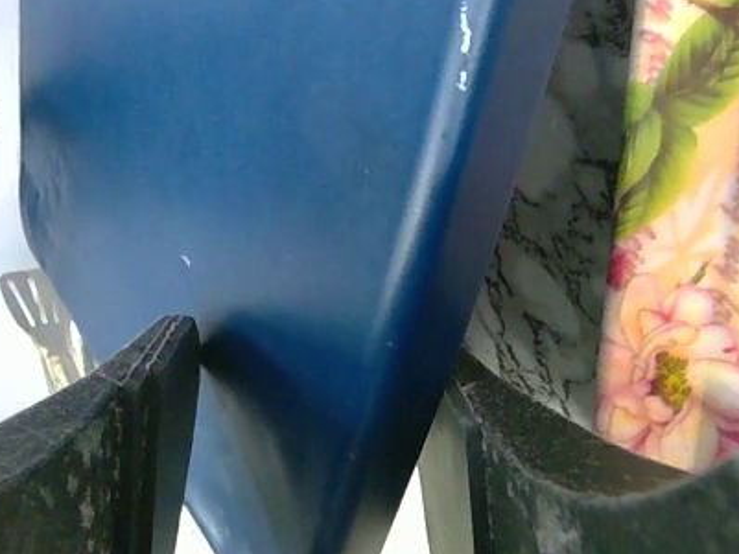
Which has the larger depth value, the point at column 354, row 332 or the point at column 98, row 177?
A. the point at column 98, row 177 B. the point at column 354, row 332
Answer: A
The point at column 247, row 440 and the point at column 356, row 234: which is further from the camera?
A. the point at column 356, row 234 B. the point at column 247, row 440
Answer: B
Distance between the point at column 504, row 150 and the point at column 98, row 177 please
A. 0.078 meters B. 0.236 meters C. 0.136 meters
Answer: C
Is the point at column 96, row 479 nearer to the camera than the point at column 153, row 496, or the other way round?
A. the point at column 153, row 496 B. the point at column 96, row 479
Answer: B
